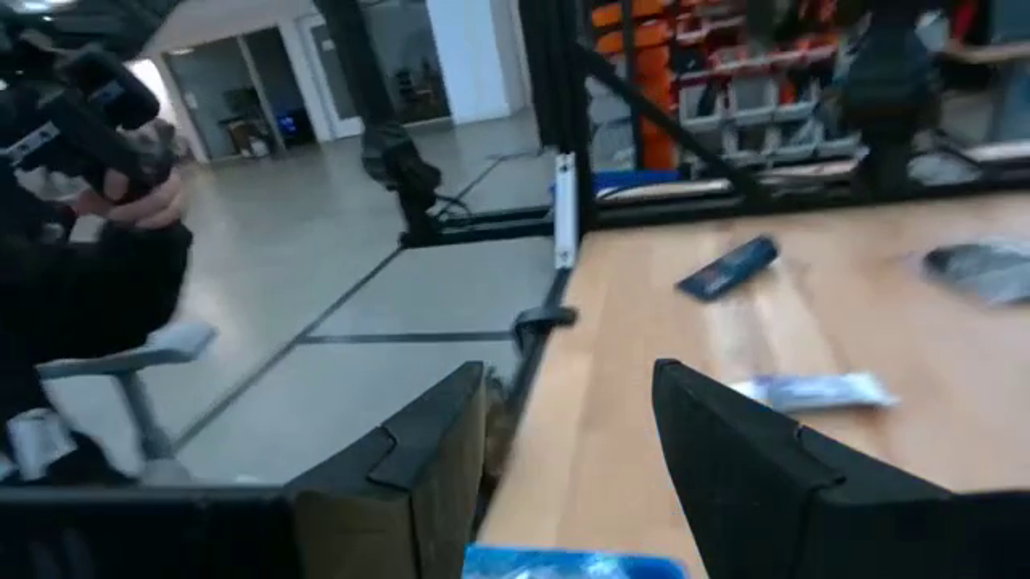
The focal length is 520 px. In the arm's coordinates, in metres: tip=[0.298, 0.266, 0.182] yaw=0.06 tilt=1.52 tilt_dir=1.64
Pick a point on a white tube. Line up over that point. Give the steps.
White tube: pixel (813, 391)
Spot straight below the gripper: below the image
Gap right in the image ≈ 0.142 m
Gap up in the image ≈ 0.184 m
Image right, in the arm's axes = (cos(yaw), sin(yaw)) = (cos(0.06), sin(0.06)) = (0.998, 0.060)
Image up, in the arm's axes = (-sin(yaw), cos(yaw)) = (-0.060, 0.998)
Move = gap right * image right + gap up * image up = 0.142 * (0.998, 0.060) + 0.184 * (-0.060, 0.998) = (0.131, 0.192) m
Target = tip + move = (0.298, 0.266) + (0.131, 0.192) = (0.429, 0.458) m
Length of the move = sqrt(0.131^2 + 0.192^2) = 0.232 m
Lined up already (within 0.02 m)? 0.232 >= 0.02, so no
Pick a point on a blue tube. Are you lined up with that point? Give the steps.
Blue tube: pixel (728, 267)
Spot straight below the gripper: below the image
Gap right in the image ≈ 0.161 m
Gap up in the image ≈ 0.379 m
Image right, in the arm's axes = (cos(yaw), sin(yaw)) = (cos(0.06), sin(0.06)) = (0.998, 0.060)
Image up, in the arm's axes = (-sin(yaw), cos(yaw)) = (-0.060, 0.998)
Move = gap right * image right + gap up * image up = 0.161 * (0.998, 0.060) + 0.379 * (-0.060, 0.998) = (0.138, 0.388) m
Target = tip + move = (0.298, 0.266) + (0.138, 0.388) = (0.436, 0.654) m
Length of the move = sqrt(0.138^2 + 0.388^2) = 0.412 m
Lined up (within 0.02 m)? 0.412 >= 0.02, so no
